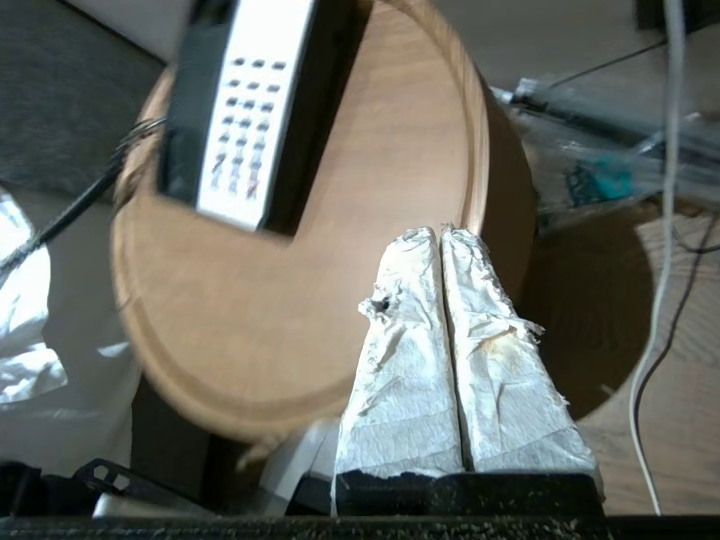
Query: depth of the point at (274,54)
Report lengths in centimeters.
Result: 37.5 cm.
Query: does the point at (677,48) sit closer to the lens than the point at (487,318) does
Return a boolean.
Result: False
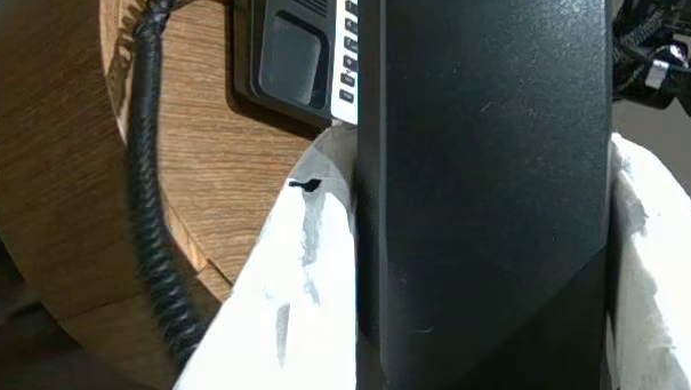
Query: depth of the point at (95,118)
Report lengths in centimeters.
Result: 43.3 cm.
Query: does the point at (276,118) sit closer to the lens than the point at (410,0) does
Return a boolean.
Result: False
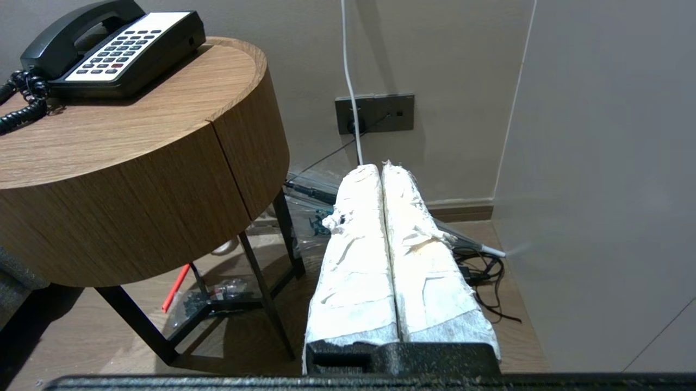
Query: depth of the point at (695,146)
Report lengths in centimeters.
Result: 33.7 cm.
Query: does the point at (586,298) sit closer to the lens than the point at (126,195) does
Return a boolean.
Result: False
